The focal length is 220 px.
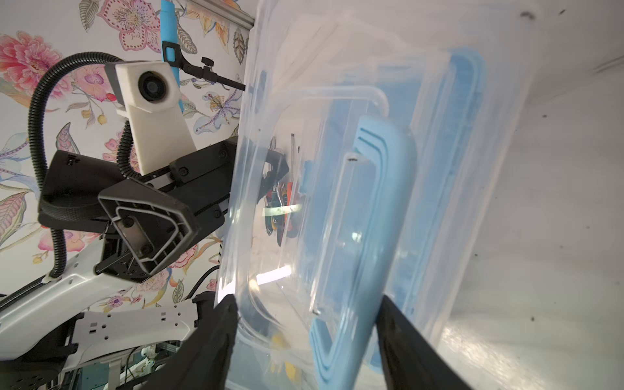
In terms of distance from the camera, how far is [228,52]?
2.438ft

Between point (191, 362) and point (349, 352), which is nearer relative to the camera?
point (191, 362)

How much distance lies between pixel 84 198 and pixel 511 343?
0.39 meters

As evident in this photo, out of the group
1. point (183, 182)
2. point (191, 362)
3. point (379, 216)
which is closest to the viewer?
point (191, 362)

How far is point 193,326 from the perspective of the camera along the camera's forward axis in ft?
1.54

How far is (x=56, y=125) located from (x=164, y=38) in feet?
1.21

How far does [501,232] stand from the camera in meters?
0.19

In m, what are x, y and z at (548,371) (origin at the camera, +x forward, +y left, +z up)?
(0.164, -0.184, -0.131)

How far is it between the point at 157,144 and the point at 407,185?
20.3 cm

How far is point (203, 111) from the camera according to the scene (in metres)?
0.73

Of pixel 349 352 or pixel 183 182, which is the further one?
pixel 183 182

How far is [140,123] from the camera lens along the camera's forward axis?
176 millimetres

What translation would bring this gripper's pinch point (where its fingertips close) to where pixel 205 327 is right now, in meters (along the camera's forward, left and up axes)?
(-0.020, 0.032, 0.005)

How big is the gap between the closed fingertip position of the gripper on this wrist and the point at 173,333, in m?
0.49

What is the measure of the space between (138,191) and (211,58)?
72.5cm

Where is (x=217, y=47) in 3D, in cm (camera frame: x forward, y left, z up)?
(72.3, 28.3, 42.5)

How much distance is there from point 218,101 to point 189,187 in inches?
25.47

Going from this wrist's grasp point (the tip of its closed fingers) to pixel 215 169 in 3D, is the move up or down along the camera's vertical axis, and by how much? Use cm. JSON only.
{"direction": "up", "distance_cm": 6.4}

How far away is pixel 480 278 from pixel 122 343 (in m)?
0.54

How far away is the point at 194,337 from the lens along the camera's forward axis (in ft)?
0.23

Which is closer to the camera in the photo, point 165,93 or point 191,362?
point 191,362

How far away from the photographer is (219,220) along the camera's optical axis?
211 millimetres

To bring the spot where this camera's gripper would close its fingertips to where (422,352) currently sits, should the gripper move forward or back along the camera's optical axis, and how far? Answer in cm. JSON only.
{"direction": "back", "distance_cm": 3.1}

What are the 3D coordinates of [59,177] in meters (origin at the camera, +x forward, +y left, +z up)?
(0.192, 0.214, 0.006)

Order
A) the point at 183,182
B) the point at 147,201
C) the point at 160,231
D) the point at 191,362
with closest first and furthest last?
the point at 191,362, the point at 147,201, the point at 160,231, the point at 183,182

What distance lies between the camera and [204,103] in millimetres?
732

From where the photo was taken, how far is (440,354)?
0.22m
